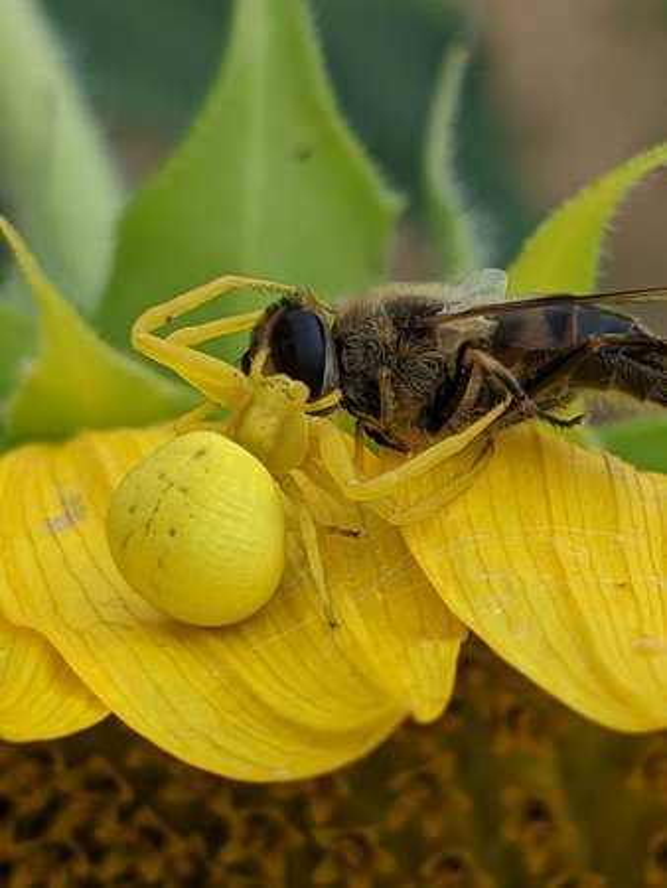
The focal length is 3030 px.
**What distance is the yellow crab spider seen at <287, 415> from the camera at (inches)?**
Depth: 3.8 in.

